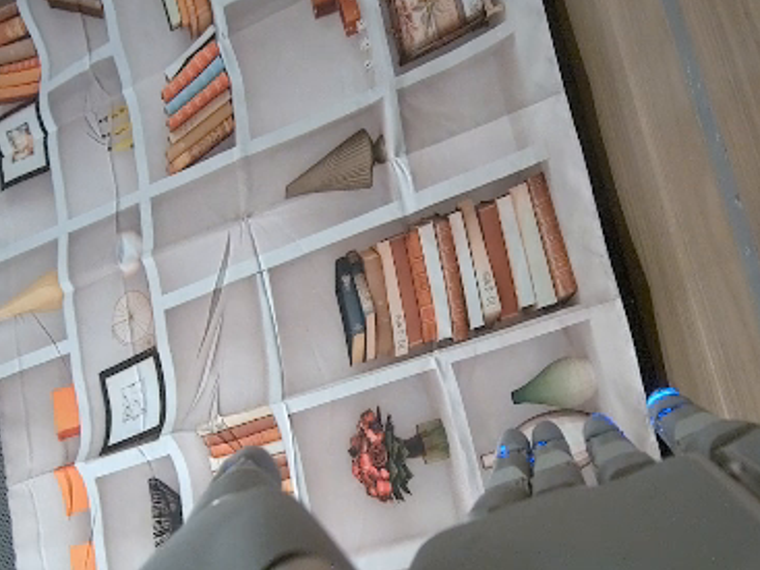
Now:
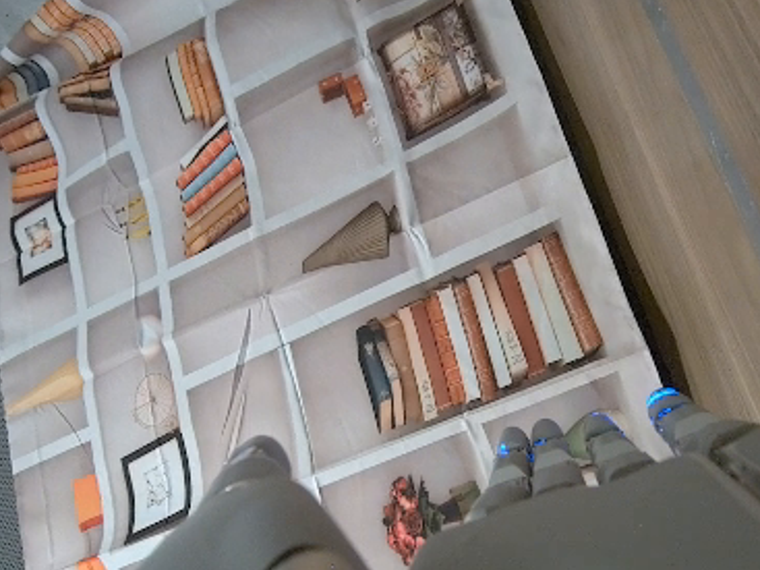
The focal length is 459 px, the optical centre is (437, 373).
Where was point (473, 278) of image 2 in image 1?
[454, 216]
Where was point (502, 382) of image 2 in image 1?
[474, 323]
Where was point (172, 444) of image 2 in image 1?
[149, 362]
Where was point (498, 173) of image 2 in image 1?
[489, 106]
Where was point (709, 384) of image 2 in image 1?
[674, 336]
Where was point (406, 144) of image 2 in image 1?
[399, 69]
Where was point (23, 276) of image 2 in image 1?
[5, 182]
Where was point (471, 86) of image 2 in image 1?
[469, 10]
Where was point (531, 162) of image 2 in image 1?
[523, 96]
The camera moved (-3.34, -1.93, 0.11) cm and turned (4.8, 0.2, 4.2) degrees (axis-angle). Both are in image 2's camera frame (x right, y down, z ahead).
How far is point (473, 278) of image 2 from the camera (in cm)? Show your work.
Same point in image 1: (454, 216)
Lens distortion: small, but non-square pixels can throw off triangulation
Estimated depth ≈ 51.8 cm
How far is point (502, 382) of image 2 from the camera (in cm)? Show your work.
Same point in image 1: (474, 323)
Lens distortion: small
Corrected for the turn = (474, 323) rotated by (-4.8, -0.2, -4.2) degrees = (470, 359)
Shift in x = 470 − 502 = -32 px
Pixels from centre = 470 − 437 = 33 px
Depth = (focal length × move right − pixels from centre × move ahead) / shift = (459 × (-3.34) − 33 × 0.11) / (-32) = (-1533.06 − 3.63) / (-32) = -1536.69 / (-32) = 48.0 cm
